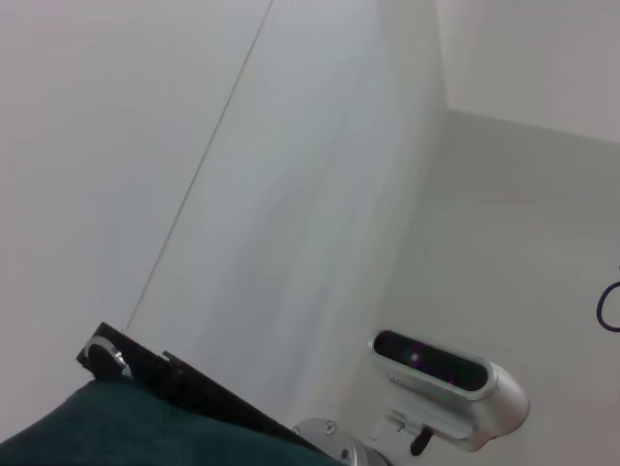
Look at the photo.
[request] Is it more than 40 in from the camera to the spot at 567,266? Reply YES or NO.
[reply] YES
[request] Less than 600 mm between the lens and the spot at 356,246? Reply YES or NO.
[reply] NO
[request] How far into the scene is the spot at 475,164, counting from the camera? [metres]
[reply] Approximately 1.711 m.
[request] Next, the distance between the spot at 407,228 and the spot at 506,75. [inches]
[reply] The distance is about 18.4 in.
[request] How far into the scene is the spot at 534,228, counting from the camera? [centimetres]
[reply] I'd estimate 163.7 cm.
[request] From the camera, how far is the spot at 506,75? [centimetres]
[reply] I'd say 172.8 cm.
